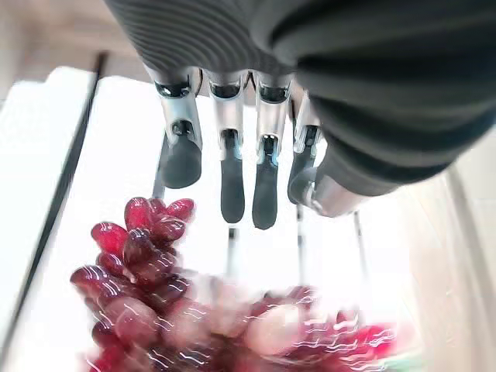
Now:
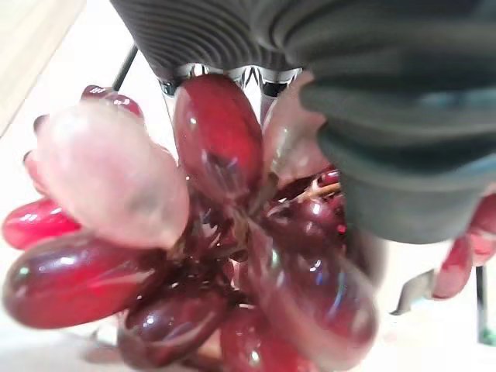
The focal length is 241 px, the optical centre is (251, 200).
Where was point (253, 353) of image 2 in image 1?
out of view
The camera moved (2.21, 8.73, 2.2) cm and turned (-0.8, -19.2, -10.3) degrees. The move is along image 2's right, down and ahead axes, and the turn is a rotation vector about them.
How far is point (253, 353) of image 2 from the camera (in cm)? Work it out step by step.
In image 1: out of view, so can't triangulate
Depth by eye ≈ 7.7 cm
